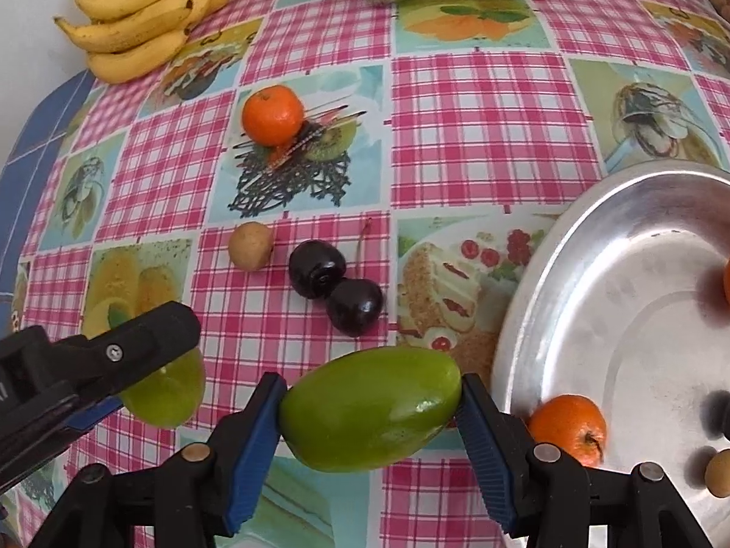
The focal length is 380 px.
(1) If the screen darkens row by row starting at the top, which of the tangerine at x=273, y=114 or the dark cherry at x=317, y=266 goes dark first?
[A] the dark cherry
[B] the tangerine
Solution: B
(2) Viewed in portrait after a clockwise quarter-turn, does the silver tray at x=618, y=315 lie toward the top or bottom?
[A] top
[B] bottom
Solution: B
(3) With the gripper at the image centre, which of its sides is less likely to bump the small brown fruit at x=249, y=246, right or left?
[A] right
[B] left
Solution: A
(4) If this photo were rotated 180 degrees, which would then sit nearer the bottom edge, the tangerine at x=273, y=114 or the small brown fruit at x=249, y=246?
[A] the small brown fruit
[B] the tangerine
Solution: B
